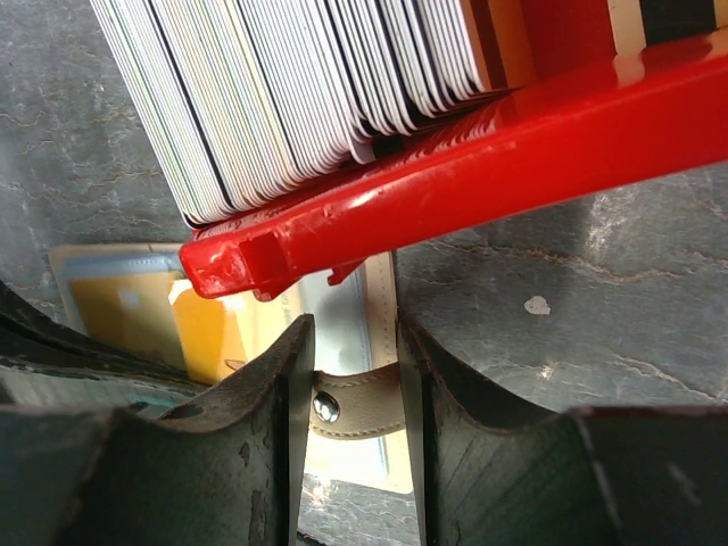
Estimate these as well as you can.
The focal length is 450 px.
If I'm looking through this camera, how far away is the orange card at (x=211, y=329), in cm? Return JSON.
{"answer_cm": 17.6}
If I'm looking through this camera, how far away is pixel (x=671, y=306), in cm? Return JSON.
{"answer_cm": 12.1}
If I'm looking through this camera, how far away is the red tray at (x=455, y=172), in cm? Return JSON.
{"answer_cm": 5.3}
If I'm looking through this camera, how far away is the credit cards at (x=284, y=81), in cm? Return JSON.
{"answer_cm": 8.0}
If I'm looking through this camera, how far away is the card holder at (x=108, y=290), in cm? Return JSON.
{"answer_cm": 20.3}
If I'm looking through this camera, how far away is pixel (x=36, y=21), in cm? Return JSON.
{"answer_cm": 16.7}
